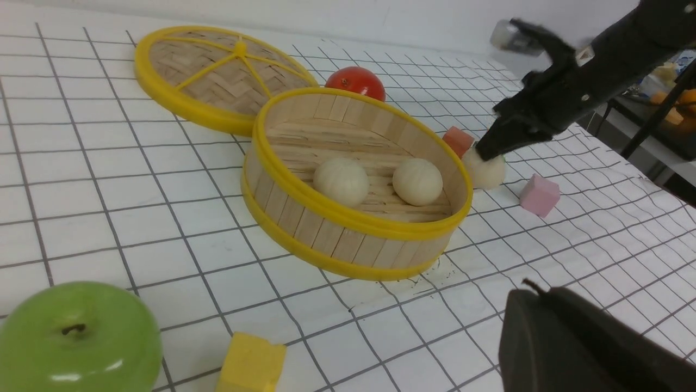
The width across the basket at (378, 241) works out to 19.2 cm.
